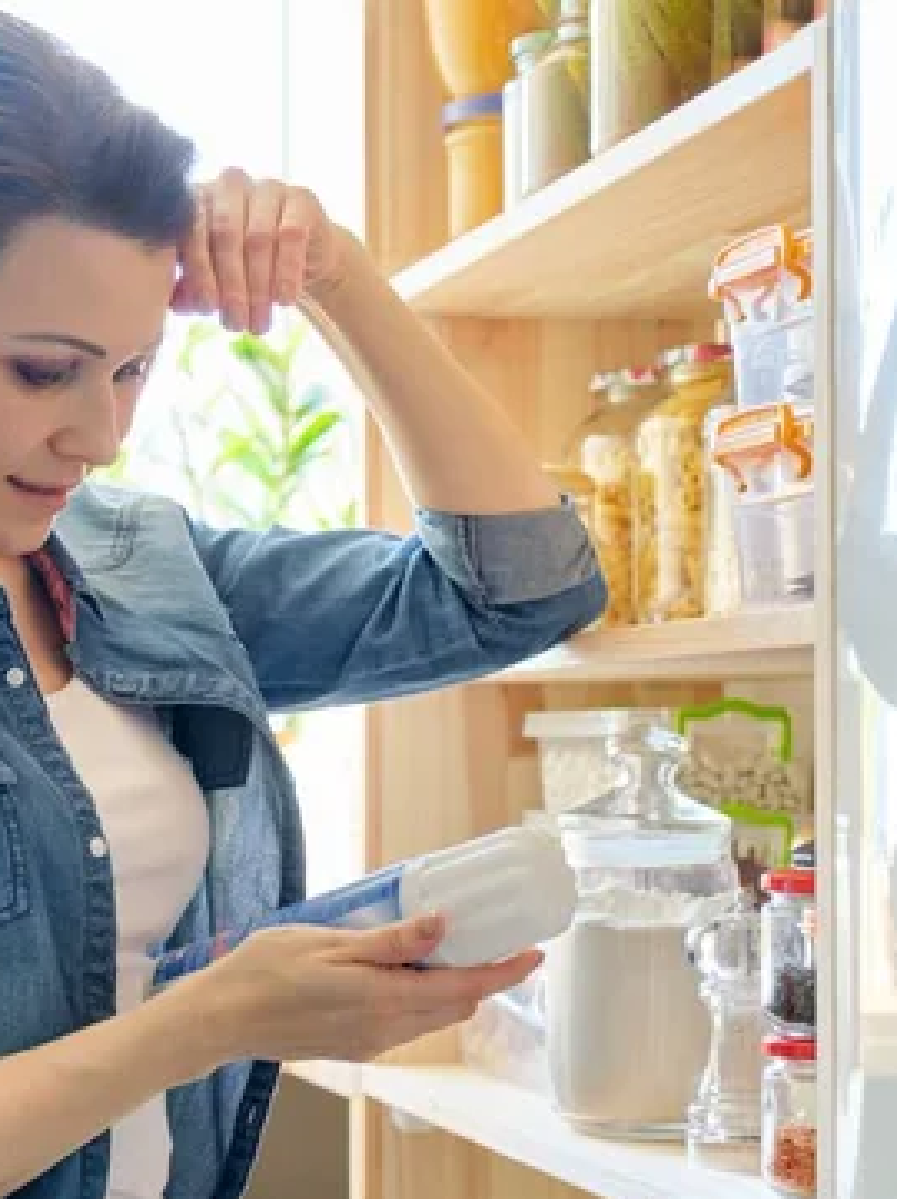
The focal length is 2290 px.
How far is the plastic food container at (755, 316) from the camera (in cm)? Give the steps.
Edges: (758, 228), (764, 406)
Actual span ~ 9.7 cm
Apparent span = sqrt((764 - 758)**2 + (406 - 228)**2) = 178 px
Depth = focal length * actual span / apparent span = 2290 * 9.7 / 178 = 124.8 cm
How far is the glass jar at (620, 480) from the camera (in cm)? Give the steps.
Edges: (632, 366), (607, 624)
Actual span ~ 16.7 cm
Apparent span = sqrt((632 - 607)**2 + (624 - 366)**2) = 259 px
Depth = focal length * actual span / apparent span = 2290 * 16.7 / 259 = 147.7 cm
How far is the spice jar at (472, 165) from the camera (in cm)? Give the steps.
Edges: (471, 95), (475, 228)
Actual span ~ 9.4 cm
Apparent span = sqrt((475 - 471)**2 + (228 - 95)**2) = 133 px
Depth = focal length * actual span / apparent span = 2290 * 9.4 / 133 = 161.8 cm
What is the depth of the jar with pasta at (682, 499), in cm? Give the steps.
Edges: (691, 345), (659, 622)
Actual span ~ 16.9 cm
Apparent span = sqrt((691 - 659)**2 + (622 - 345)**2) = 279 px
Depth = focal length * actual span / apparent span = 2290 * 16.9 / 279 = 138.7 cm
